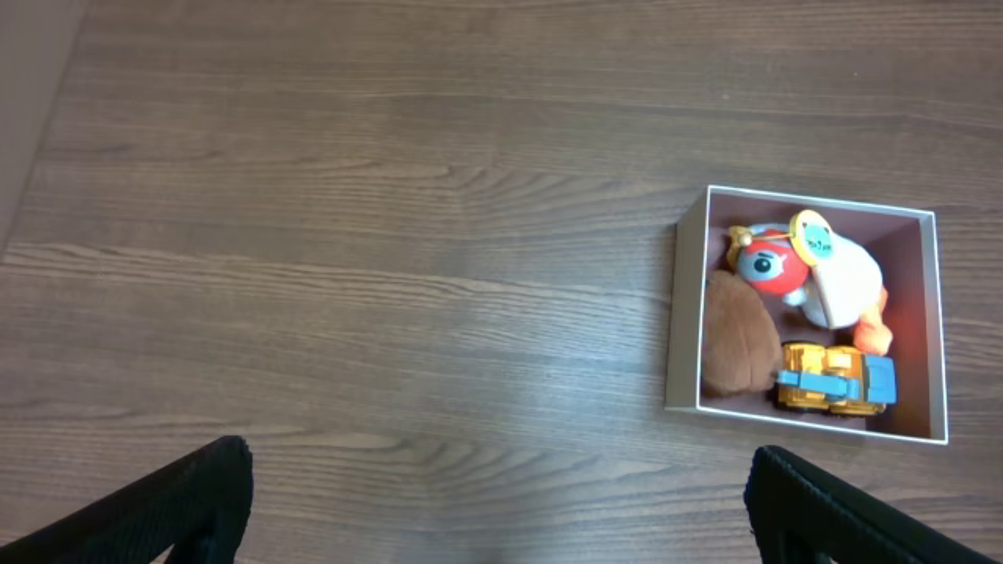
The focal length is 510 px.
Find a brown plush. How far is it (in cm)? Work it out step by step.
Pixel: (743, 354)
Endpoints: (740, 392), (744, 282)
Apparent size = sqrt((744 - 740)**2 + (392 - 282)**2) = 110 px
Actual size ~ 9.1 cm
Depth = focal length * actual size / apparent size = 510 * 9.1 / 110 = 42.2 cm
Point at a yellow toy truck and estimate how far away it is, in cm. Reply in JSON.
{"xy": [834, 378], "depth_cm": 40.3}
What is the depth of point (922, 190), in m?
0.528
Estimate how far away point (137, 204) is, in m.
0.550
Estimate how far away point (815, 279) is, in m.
0.431
